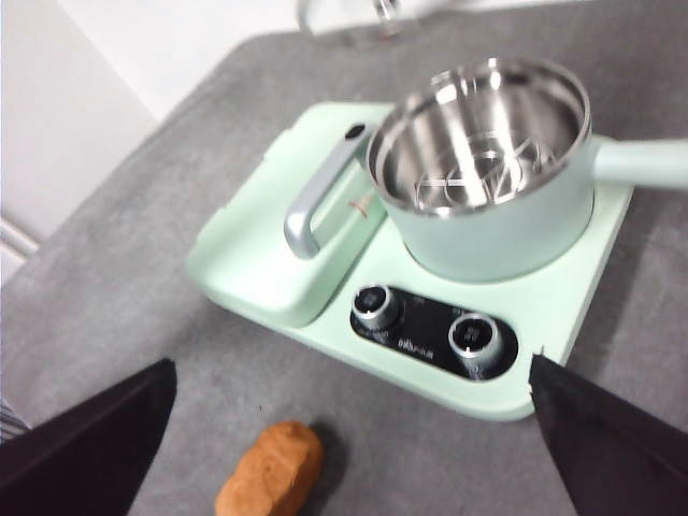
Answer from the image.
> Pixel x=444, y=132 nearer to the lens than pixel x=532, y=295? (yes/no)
no
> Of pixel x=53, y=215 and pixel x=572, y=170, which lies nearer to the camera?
pixel x=572, y=170
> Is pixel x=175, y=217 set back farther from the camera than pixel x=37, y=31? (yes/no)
no
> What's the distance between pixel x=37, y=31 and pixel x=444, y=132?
132.0 cm
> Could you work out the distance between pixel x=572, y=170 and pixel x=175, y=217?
56.0 cm
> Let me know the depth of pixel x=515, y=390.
31.0 cm
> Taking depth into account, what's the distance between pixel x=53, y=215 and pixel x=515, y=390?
145.9 cm
